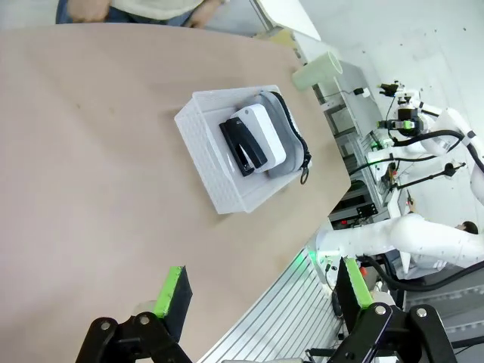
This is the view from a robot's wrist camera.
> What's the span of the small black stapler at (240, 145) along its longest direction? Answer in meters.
0.108 meters
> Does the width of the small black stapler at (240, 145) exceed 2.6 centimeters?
yes
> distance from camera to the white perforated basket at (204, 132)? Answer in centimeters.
42.9 centimeters
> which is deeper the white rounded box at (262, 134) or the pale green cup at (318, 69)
the pale green cup
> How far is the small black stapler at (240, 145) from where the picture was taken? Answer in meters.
0.536 meters
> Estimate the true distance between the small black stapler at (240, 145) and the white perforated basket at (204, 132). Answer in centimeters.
12.2 centimeters
